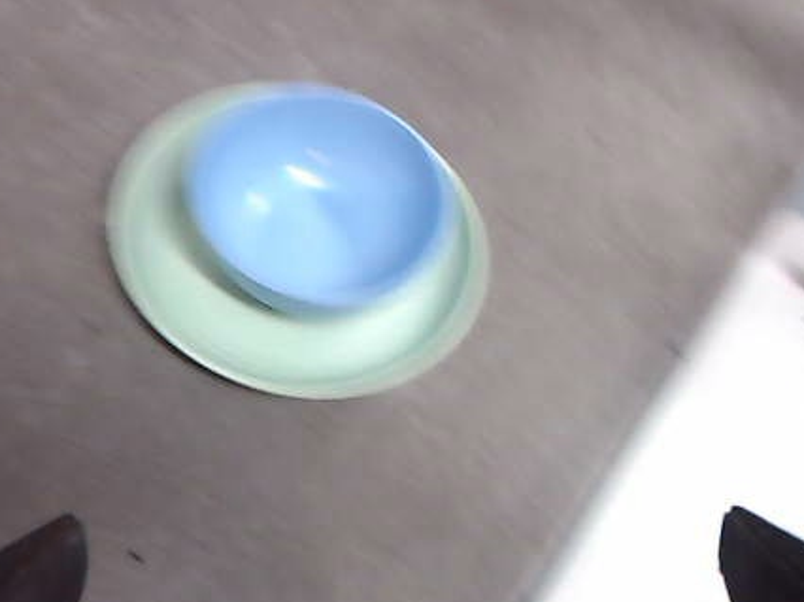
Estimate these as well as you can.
Q1. If the gripper were to line up with the blue bowl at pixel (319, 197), would it shift left or right?
A1. left

Q2. how much further forward from fingertips to the green plate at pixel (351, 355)
(in cm) Digits only.
A2. 32.0

Q3. Along the approach vector, what's the offset from the TCP to the blue bowl? (in cm) Digits only.
A3. 39.4

Q4. left or right of the gripper, the green plate?
A4. left

